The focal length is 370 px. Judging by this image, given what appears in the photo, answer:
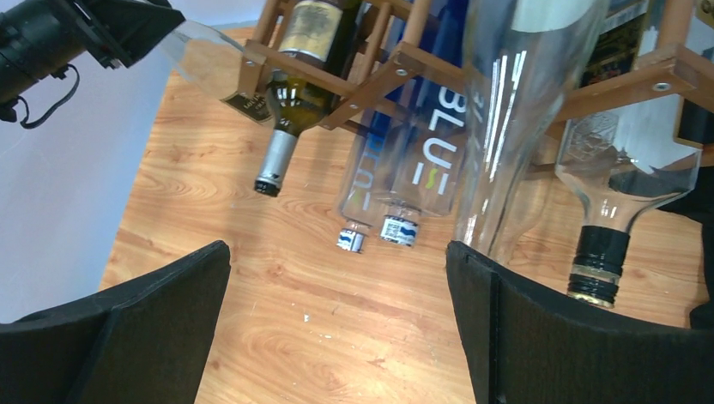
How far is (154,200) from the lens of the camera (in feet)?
2.31

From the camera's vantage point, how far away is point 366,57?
0.36 metres

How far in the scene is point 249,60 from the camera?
331 millimetres

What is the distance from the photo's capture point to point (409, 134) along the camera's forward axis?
1.032ft

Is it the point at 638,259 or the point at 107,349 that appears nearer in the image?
the point at 107,349

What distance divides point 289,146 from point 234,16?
482mm

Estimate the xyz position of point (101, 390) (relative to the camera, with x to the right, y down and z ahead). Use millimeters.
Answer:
(-51, 38, 72)

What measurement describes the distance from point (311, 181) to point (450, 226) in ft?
0.72

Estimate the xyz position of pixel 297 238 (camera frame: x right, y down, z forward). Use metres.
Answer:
(-0.088, 0.053, 0.544)

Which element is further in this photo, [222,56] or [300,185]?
[300,185]

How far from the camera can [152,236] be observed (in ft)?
2.24

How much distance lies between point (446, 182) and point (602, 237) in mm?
117

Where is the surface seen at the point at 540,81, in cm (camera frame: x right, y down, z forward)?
(11.0, -7.2, 22.0)

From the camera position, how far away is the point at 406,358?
437mm

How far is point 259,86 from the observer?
0.40 m

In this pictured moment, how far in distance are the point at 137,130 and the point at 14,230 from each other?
284 mm

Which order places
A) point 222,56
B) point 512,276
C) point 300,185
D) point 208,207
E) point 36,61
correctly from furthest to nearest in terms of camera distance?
1. point 208,207
2. point 300,185
3. point 222,56
4. point 36,61
5. point 512,276

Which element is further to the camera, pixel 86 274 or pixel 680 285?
pixel 86 274

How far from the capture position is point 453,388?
0.41 meters

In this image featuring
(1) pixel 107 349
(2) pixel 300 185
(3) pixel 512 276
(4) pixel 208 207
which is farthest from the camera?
(4) pixel 208 207

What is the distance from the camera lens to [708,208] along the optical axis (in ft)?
1.06

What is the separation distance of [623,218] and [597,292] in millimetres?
53

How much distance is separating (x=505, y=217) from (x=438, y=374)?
265 mm
